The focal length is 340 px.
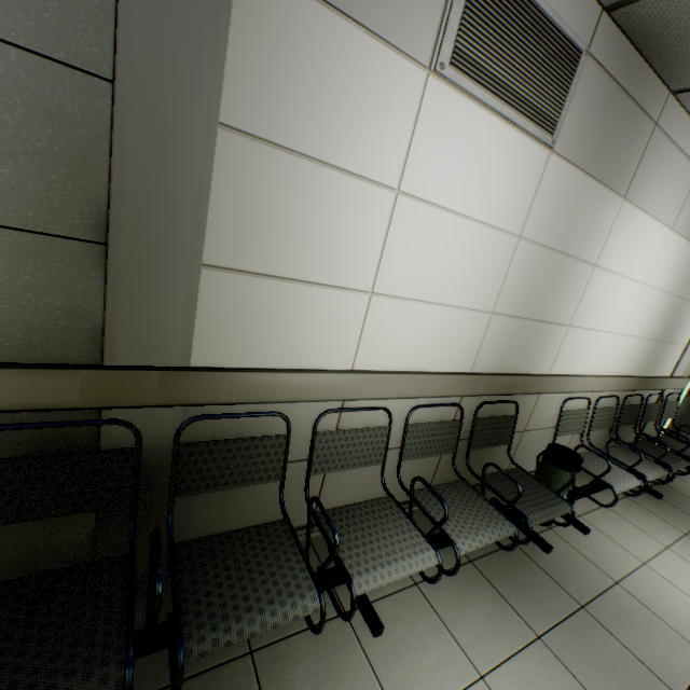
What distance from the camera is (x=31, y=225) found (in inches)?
42.5

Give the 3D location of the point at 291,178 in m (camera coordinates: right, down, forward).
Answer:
(-0.22, -0.67, 1.40)

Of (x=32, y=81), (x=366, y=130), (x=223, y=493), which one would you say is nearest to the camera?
(x=32, y=81)

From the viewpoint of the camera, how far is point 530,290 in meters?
2.42

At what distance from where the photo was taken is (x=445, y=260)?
6.39 ft

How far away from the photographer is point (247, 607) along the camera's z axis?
1.29 m

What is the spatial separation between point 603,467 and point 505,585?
1.65m

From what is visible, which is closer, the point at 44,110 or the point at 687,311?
the point at 44,110

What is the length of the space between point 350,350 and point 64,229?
126cm

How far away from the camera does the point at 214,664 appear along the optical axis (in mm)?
1480

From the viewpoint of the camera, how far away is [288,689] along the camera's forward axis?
4.79 feet

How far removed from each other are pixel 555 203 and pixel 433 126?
1122 mm

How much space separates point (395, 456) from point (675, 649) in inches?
77.8

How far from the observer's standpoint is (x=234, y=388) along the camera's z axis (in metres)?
1.55

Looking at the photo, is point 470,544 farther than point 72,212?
Yes

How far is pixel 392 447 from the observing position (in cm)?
231

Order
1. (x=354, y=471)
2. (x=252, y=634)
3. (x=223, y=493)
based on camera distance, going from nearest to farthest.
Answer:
(x=252, y=634) → (x=223, y=493) → (x=354, y=471)

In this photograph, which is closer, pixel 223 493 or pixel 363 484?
pixel 223 493

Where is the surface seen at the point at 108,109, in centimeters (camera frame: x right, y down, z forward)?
(-73, -73, 107)

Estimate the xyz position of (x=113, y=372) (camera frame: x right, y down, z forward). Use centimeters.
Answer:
(-87, 10, 129)

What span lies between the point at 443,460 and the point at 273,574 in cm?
162

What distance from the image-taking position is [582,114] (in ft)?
6.74

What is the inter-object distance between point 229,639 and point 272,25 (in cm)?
213
